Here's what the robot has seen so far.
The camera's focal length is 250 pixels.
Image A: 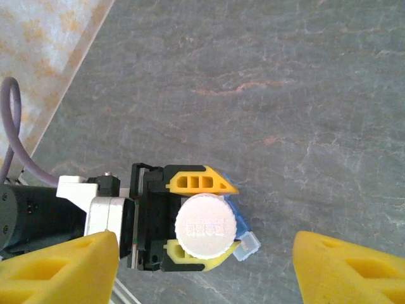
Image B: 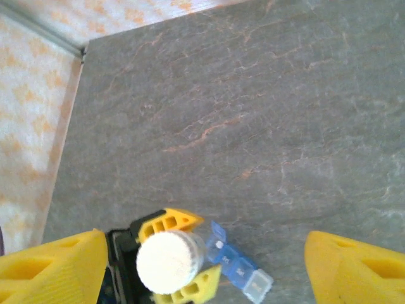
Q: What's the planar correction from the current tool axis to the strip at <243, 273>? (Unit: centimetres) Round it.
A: right by 6, down by 25
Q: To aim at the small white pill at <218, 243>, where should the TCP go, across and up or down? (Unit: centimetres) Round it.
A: right by 2, down by 25
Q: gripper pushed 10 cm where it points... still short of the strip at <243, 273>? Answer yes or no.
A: Yes.
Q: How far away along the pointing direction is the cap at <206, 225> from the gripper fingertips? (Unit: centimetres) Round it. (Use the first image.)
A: 6
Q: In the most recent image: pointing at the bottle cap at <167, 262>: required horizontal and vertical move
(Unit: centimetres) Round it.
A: left by 3, down by 7
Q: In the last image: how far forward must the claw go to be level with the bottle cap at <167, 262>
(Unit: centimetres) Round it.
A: 5
